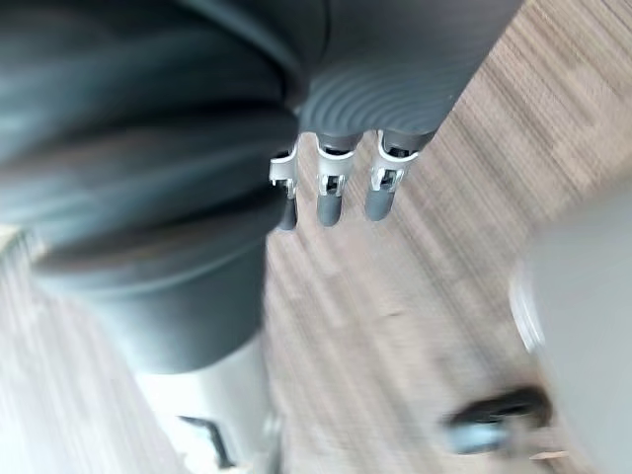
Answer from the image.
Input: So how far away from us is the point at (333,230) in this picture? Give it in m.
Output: 0.596 m
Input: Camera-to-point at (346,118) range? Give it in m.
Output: 0.078 m
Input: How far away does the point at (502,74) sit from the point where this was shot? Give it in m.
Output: 0.494 m
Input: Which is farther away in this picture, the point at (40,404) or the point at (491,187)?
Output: The point at (40,404)
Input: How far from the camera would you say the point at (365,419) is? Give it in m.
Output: 0.565 m
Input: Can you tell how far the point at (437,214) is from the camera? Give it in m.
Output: 0.525 m
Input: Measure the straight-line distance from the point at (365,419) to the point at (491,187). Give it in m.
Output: 0.472 m
